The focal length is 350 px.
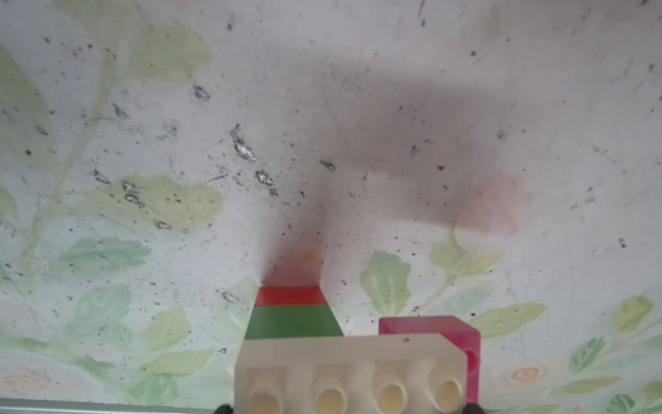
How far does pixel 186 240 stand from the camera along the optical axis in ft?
0.535

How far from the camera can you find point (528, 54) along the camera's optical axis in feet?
0.383

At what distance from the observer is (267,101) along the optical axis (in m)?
0.125

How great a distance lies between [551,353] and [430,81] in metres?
0.216

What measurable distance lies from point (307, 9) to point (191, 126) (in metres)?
0.057

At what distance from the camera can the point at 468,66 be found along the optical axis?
11.9cm

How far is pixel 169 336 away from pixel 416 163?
17.1cm

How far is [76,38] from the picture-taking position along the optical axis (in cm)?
11.3

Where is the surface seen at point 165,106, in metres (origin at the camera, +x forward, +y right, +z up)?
(0.126, -0.057, 0.033)

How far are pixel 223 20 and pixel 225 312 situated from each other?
0.462 feet

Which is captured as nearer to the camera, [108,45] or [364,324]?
[108,45]

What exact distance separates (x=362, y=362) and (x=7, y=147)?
5.78 inches

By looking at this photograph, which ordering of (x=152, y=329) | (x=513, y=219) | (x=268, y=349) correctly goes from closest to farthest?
1. (x=268, y=349)
2. (x=513, y=219)
3. (x=152, y=329)

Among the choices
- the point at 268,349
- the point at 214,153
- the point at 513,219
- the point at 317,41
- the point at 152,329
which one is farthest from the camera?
the point at 152,329

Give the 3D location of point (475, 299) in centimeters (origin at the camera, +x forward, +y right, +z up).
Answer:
(19.6, 8.5, -5.1)

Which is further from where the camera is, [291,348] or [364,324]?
[364,324]

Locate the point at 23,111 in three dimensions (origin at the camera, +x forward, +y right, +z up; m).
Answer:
(0.126, -0.105, 0.030)

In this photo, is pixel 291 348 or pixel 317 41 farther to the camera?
pixel 317 41

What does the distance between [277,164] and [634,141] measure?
5.78 inches

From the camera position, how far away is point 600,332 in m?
0.220

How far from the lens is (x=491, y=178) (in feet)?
0.479

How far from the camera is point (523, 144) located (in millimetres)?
137

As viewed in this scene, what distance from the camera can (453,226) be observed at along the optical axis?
0.530ft
